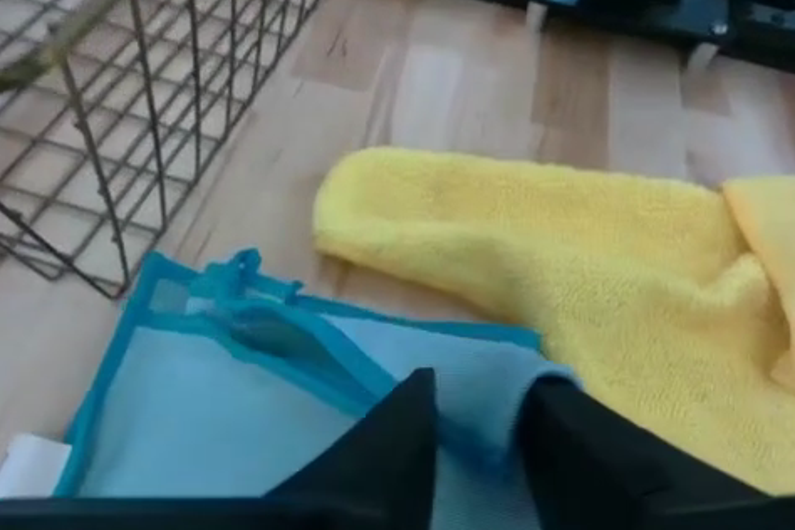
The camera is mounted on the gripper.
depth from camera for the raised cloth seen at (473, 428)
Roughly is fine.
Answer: Depth: 10 cm.
